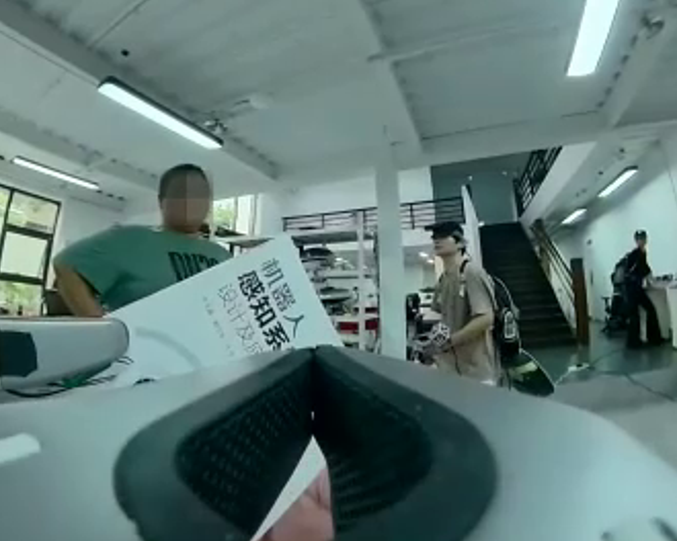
which is nearer, the spot at pixel (399, 146) or the spot at pixel (423, 113)
=> the spot at pixel (423, 113)
Say the depth of the spot at pixel (345, 359).
=> 0.10 m
Could you estimate how far the spot at pixel (392, 193) is from the camera?
=> 3.11 m
Which of the spot at pixel (70, 19) and the spot at pixel (329, 283) is at the front, depth-wise?
=> the spot at pixel (70, 19)
